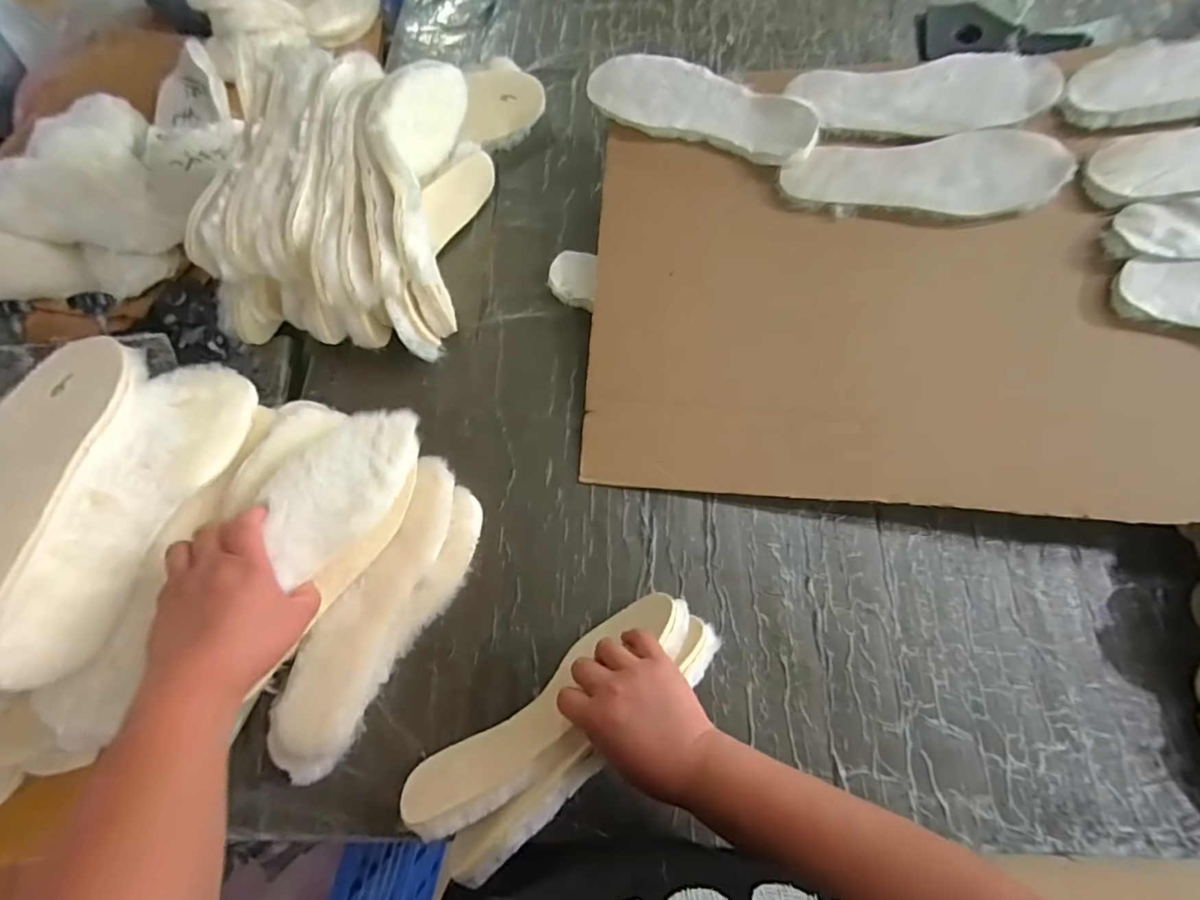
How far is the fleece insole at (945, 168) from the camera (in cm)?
56.0
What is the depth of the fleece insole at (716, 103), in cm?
61.1
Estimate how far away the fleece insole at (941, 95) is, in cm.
57.2
